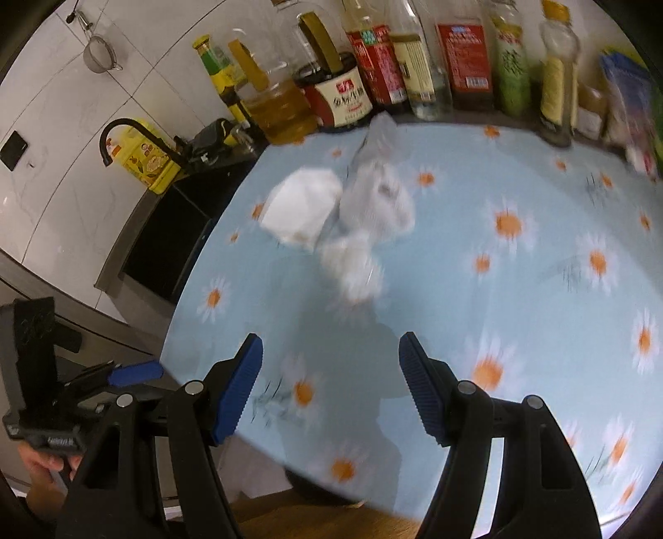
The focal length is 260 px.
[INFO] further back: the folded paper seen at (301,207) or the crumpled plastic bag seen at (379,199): folded paper
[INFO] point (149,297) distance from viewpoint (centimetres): 38.5
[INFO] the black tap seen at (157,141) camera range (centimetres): 49.0
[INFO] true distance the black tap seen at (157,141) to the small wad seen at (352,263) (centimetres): 65.2
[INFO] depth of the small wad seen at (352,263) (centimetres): 19.8
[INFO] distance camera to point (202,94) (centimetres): 44.9
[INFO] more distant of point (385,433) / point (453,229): point (453,229)
